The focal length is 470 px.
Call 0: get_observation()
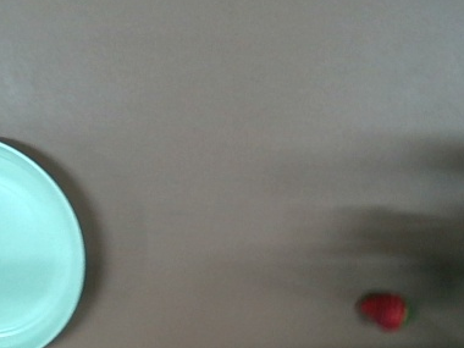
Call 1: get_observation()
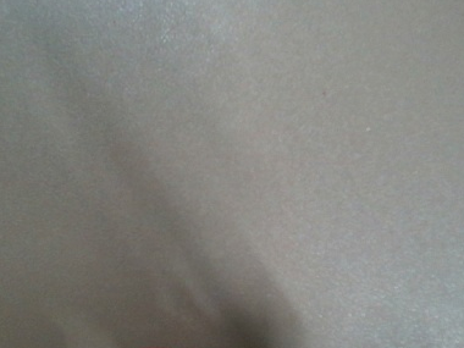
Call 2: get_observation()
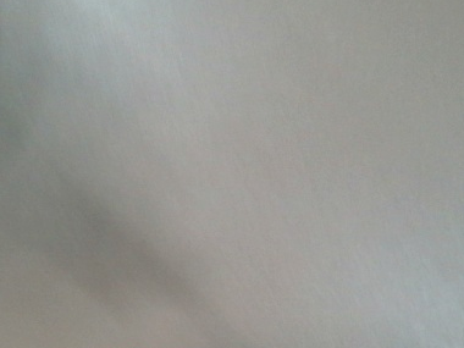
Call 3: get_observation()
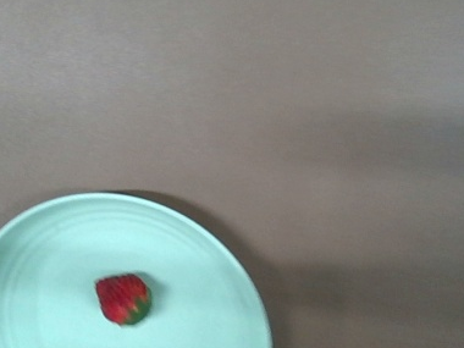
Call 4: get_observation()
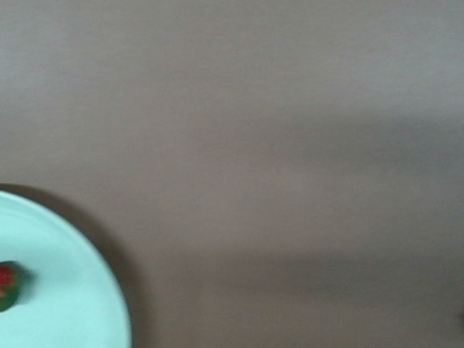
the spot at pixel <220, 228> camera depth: 317 millimeters
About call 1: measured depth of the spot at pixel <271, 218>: 150 millimeters
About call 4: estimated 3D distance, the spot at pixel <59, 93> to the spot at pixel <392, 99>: 209 millimeters
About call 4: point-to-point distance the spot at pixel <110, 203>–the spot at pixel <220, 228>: 75 millimeters
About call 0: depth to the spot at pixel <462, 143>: 402 millimeters
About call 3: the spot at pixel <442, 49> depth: 275 millimeters
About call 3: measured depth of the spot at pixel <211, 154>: 289 millimeters
